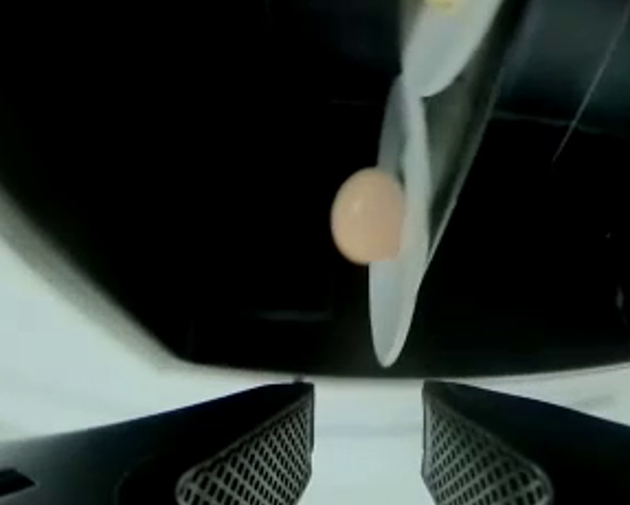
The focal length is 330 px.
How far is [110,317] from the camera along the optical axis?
0.154 metres

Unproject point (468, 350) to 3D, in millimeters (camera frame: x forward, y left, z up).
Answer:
(208, -103, -69)

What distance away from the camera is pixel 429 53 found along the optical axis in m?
0.100

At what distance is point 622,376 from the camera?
1.829 ft

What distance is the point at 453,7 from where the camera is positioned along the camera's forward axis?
82 millimetres

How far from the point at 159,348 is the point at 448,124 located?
191 mm

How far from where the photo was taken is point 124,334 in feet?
0.570

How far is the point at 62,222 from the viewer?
0.358 feet

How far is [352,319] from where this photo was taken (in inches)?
8.59

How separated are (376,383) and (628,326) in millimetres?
216

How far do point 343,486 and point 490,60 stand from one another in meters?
0.721

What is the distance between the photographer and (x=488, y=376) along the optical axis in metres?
0.202

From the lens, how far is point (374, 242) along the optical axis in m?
0.172

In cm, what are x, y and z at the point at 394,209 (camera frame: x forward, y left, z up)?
(15.8, -3.8, 2.1)

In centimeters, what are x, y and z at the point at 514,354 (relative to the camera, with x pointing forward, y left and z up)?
(20.6, -13.9, -7.6)
